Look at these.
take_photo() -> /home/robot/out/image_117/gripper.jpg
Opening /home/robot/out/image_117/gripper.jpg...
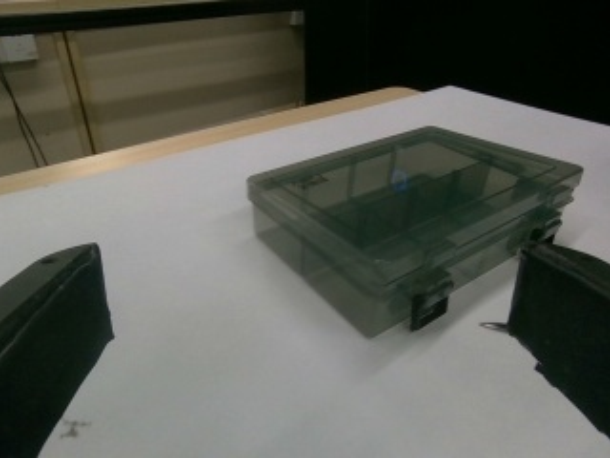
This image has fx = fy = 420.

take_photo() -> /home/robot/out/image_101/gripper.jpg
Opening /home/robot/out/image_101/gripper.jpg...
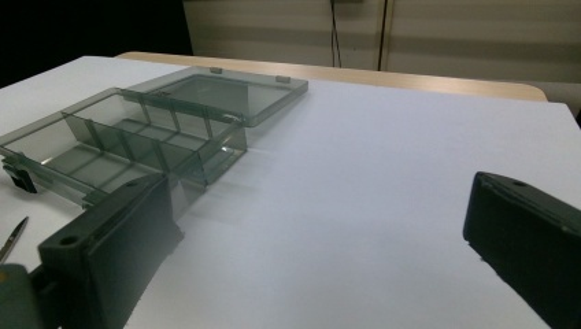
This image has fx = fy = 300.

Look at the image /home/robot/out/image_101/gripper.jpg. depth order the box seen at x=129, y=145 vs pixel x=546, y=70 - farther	pixel x=546, y=70
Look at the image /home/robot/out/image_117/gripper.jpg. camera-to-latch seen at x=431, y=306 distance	24.4 centimeters
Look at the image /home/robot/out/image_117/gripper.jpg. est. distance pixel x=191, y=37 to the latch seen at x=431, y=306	158.6 centimeters
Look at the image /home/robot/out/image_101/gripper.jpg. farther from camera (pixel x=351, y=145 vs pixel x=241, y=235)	pixel x=351, y=145
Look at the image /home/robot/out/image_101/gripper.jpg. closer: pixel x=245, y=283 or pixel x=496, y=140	pixel x=245, y=283
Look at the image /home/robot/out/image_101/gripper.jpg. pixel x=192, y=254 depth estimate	20.7 centimeters
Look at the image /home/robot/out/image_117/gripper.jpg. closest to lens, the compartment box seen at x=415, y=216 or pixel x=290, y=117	the compartment box seen at x=415, y=216
